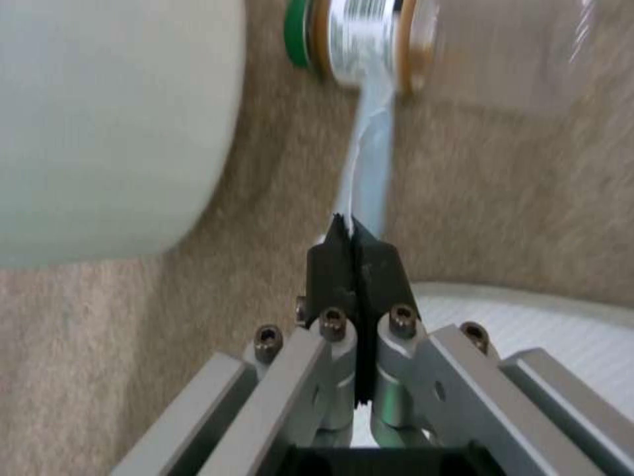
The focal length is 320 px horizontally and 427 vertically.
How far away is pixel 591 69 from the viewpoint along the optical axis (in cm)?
17.3

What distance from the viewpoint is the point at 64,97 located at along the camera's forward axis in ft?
0.412

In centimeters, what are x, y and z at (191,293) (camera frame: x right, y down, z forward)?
(-11.3, 3.6, 28.4)

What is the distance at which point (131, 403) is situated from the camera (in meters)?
0.301

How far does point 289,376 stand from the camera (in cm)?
7.3

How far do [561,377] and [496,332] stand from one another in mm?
102

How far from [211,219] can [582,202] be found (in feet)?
0.862

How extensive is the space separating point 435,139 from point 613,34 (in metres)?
0.095

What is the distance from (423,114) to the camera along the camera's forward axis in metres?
0.211

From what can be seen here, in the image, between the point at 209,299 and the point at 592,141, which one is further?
the point at 209,299

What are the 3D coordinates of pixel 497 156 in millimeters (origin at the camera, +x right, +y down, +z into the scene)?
(106, -37, 188)

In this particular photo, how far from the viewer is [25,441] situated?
14.78 inches

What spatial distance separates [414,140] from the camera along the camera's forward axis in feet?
0.693

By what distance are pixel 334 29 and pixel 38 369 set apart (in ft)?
1.472

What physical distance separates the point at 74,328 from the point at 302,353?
39.6 centimetres

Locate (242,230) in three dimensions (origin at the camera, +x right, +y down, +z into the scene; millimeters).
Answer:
(-63, -6, 268)

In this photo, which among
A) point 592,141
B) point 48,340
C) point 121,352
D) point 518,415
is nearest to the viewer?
point 518,415

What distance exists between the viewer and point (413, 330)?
92 millimetres

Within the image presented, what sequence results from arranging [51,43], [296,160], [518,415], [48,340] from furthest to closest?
[48,340], [296,160], [51,43], [518,415]

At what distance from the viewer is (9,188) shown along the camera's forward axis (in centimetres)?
12.7

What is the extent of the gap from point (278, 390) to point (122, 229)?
151 millimetres

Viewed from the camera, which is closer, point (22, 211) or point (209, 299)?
point (22, 211)

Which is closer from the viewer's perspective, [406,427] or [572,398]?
[572,398]
